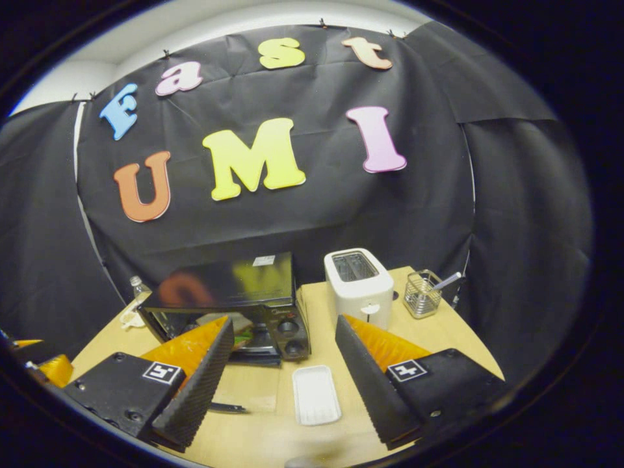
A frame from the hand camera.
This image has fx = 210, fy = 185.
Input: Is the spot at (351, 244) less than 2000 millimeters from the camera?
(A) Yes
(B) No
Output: A
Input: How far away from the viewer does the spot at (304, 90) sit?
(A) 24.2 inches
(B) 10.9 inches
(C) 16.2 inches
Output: A
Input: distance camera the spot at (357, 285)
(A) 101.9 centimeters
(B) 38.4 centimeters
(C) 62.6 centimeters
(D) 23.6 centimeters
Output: B
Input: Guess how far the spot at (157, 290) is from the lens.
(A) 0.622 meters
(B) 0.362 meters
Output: B
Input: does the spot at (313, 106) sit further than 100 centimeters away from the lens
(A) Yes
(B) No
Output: B
